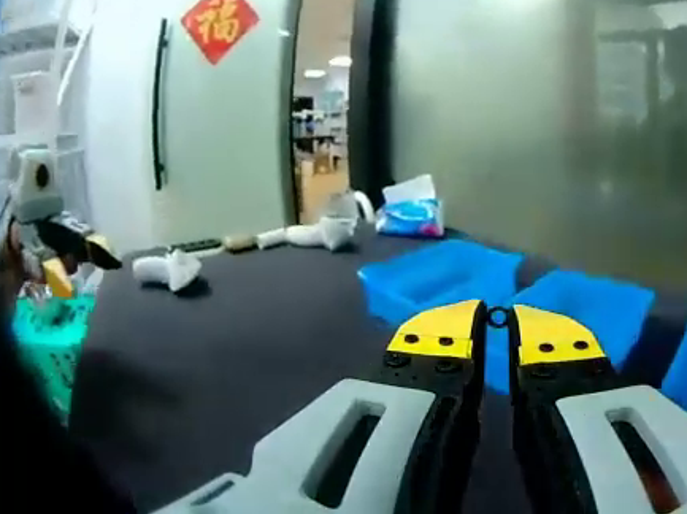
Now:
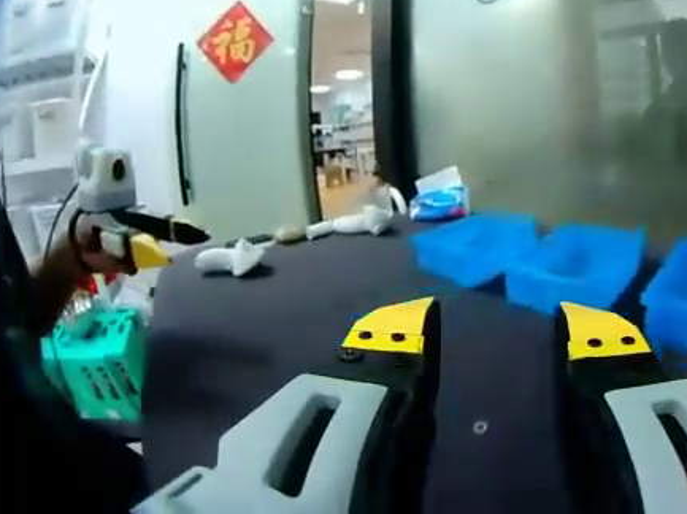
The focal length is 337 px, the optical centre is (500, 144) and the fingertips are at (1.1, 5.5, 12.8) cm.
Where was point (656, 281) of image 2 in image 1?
[675, 364]
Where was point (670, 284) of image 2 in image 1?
out of view
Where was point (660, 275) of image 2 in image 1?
[679, 354]
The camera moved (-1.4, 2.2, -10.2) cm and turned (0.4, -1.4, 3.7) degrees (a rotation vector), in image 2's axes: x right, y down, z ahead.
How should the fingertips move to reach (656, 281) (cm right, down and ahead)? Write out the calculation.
Match in image 1: (675, 364)
Lens distortion: too large to triangulate
Depth ≈ 27.4 cm
Right of the camera ≈ 14.6 cm
Down from the camera ≈ 12.9 cm
Offset = (right, down, depth) − fingertips = (14.6, 12.9, 27.4) − (1.1, 5.5, 12.8) = (13.5, 7.4, 14.6) cm
Would the fingertips close on that exact spot? no
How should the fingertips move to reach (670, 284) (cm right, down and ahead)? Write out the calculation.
Match in image 1: out of view, so can't triangulate
Depth ≈ 28.7 cm
Right of the camera ≈ 17.1 cm
Down from the camera ≈ 14.1 cm
Offset = (right, down, depth) − fingertips = (17.1, 14.1, 28.7) − (1.1, 5.5, 12.8) = (16.0, 8.6, 15.9) cm
Would the fingertips close on that exact spot? no
